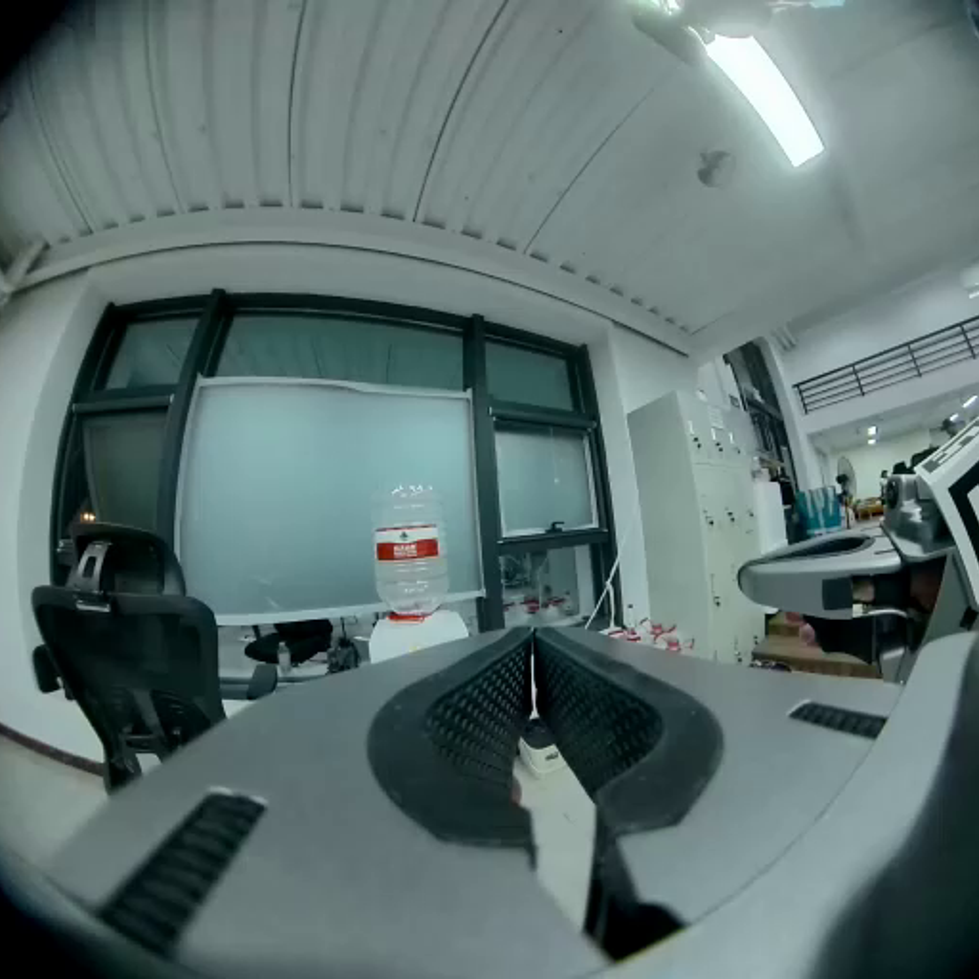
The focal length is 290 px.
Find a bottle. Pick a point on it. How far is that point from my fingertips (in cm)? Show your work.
Where the fingertips would meet: pixel (545, 622), depth ≈ 11.0 cm
Bottle: pixel (406, 565), depth ≈ 78.5 cm
Forward = object depth − fingertip depth = 78.5 − 11.0 = 67.5 cm
Right of the fingertips ≈ -35.4 cm
Down from the fingertips ≈ 16.5 cm
Total distance = √(forward² + right² + down²) = √(67.5² + (-35.4)² + 16.5²) = 78.0 cm
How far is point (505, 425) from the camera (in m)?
1.731
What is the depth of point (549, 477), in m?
1.830
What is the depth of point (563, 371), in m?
2.111
